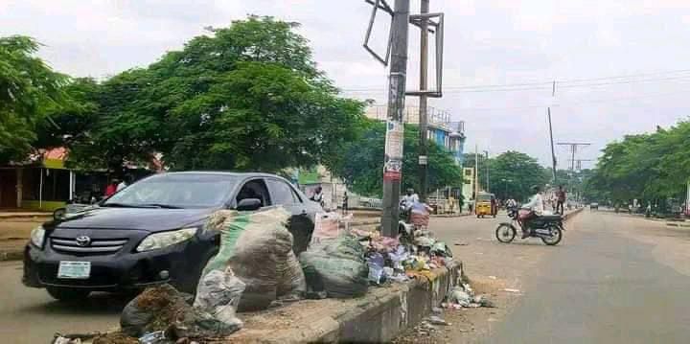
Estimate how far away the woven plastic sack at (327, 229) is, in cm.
723.0
